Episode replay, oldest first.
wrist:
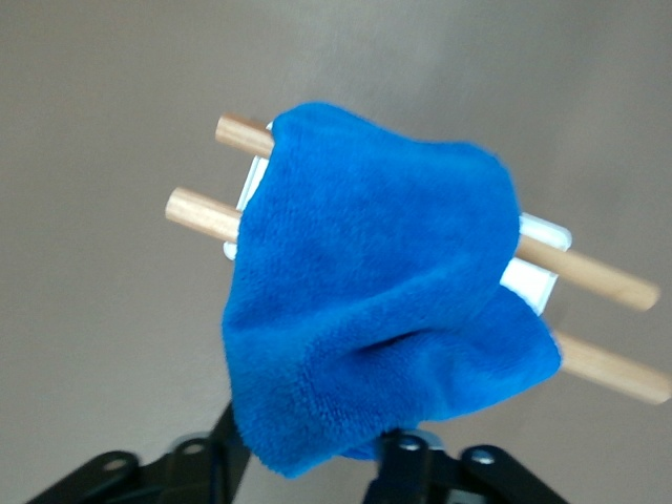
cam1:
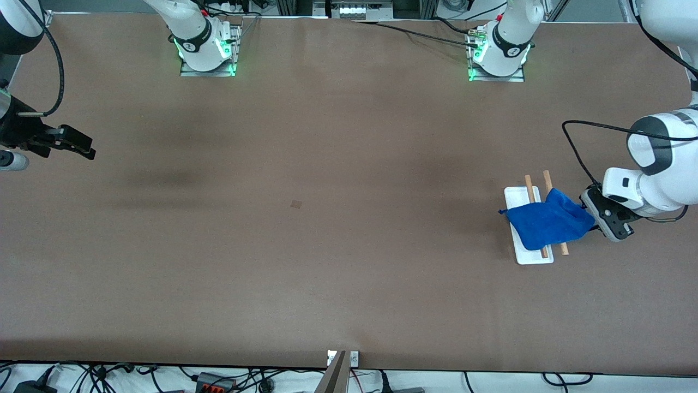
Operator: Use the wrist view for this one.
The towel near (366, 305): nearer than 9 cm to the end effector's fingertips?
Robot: yes
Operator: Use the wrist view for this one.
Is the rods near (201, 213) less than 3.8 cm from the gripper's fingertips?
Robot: no
